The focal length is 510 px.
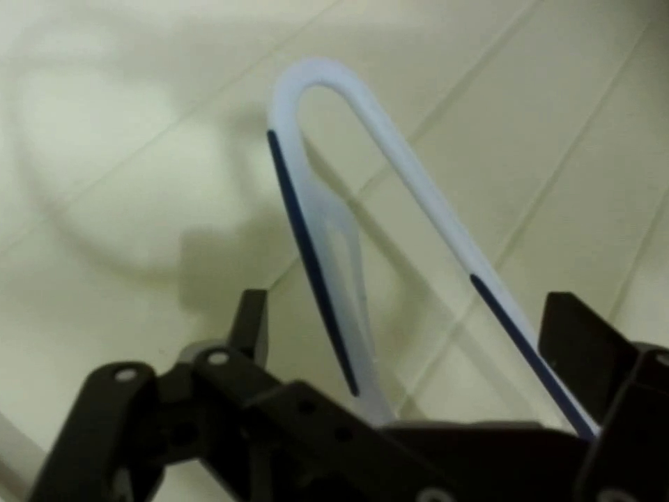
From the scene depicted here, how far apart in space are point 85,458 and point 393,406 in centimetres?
17.7

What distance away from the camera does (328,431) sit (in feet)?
0.280

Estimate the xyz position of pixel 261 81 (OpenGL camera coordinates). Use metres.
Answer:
(-0.037, 0.085, -0.256)

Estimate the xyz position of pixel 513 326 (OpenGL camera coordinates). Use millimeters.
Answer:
(100, -42, -292)

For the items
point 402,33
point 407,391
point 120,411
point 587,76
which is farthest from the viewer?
point 587,76

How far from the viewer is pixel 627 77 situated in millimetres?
417

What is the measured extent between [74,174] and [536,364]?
0.254 m

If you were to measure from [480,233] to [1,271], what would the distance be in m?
0.238

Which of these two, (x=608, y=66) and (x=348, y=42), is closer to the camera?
(x=348, y=42)

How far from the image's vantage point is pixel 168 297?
20.5 cm

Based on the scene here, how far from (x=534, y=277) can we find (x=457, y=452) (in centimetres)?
24.1

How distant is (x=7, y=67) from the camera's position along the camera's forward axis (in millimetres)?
200

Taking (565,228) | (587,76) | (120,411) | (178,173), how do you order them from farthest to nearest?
(587,76), (565,228), (178,173), (120,411)

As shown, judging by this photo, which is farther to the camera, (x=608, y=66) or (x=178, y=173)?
(x=608, y=66)

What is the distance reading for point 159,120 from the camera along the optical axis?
0.224 metres

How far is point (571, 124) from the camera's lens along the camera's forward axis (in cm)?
36.7

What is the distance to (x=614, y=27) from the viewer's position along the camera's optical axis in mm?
429

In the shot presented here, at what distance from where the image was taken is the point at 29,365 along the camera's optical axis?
0.175 m

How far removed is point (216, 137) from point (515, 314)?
189 mm

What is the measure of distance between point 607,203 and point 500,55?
0.125 meters

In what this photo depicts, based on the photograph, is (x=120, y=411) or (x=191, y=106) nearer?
(x=120, y=411)

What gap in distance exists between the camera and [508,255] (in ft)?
1.002

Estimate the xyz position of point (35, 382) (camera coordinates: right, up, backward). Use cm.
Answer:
(-10.5, -4.6, -17.4)
